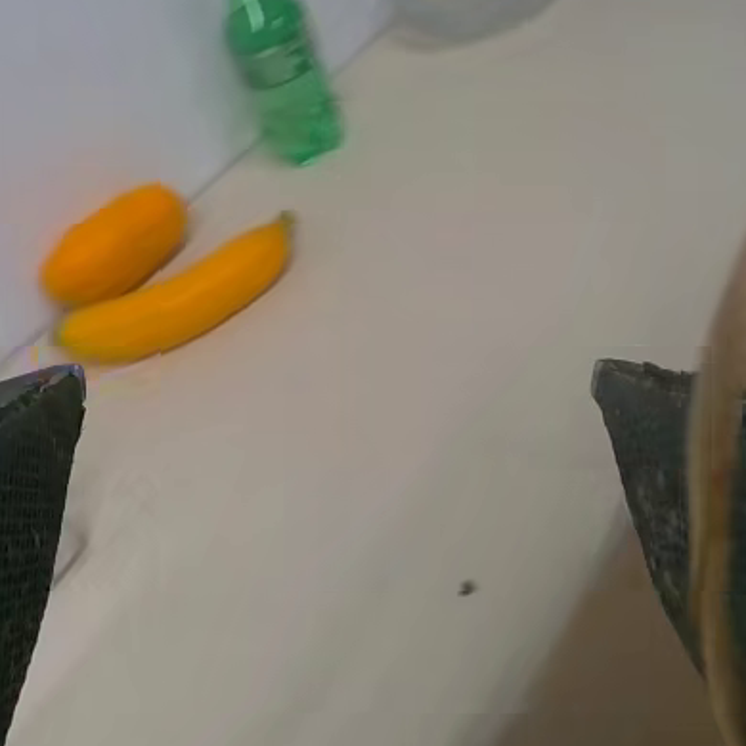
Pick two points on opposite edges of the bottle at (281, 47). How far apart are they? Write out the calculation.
Actual span ≈ 5.4 cm
Endpoints: (237, 63), (311, 37)
Apparent span = √((311 - 237)² + (63 - 37)²) = 78 px
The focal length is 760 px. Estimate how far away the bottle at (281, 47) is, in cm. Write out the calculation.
Depth = focal length · actual span / apparent span = 760 · 5.4 / 78 = 52.6 cm
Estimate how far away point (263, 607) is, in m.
0.307
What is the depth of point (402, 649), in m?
0.271
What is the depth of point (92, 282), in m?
0.496
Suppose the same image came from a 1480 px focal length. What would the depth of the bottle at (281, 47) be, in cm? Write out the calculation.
Depth = focal length · actual span / apparent span = 1480 · 5.4 / 78 = 102.5 cm
